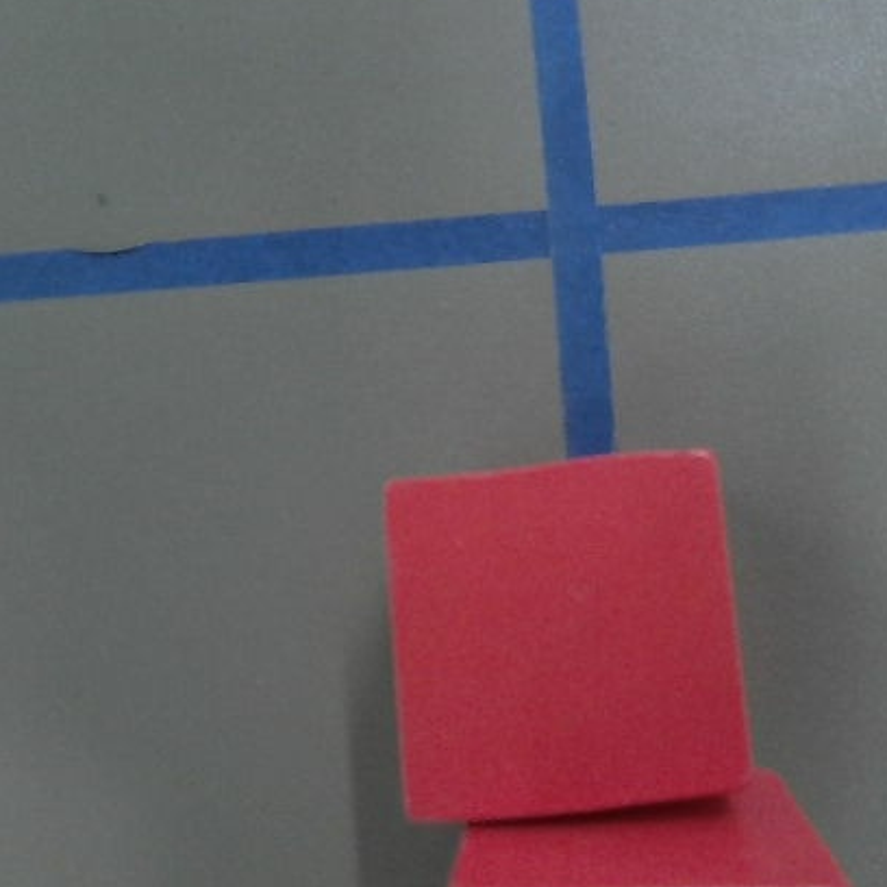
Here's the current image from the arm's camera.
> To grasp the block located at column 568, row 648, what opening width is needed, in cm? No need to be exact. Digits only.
5
